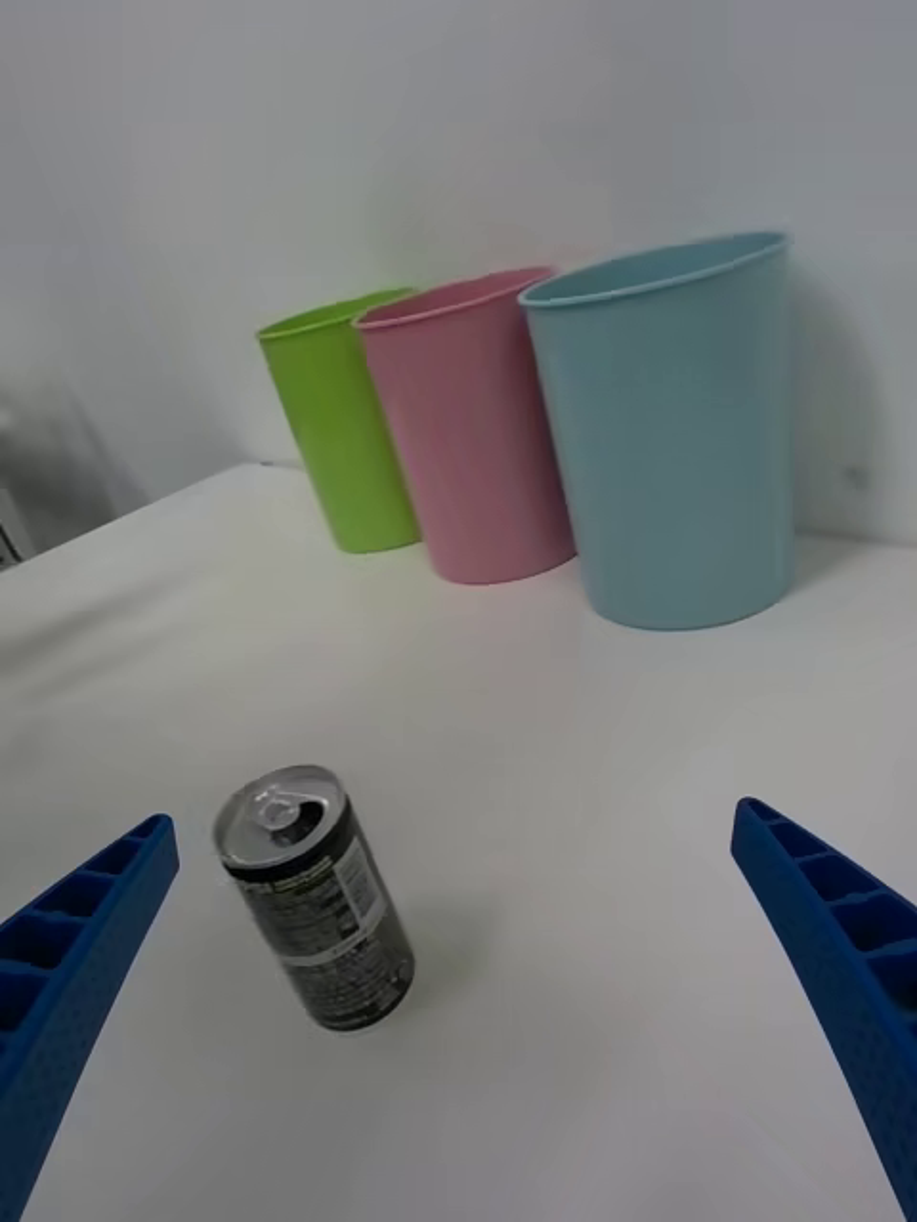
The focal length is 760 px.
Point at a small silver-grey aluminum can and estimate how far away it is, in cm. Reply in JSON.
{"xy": [316, 898], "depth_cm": 27.4}
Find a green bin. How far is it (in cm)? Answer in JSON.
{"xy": [344, 411], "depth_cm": 68.7}
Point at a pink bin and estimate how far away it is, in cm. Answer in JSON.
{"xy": [469, 430], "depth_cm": 57.3}
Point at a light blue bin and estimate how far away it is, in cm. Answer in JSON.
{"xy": [677, 442], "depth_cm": 44.3}
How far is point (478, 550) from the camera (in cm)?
62.8
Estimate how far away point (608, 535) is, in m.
0.502
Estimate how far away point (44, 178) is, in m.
1.167
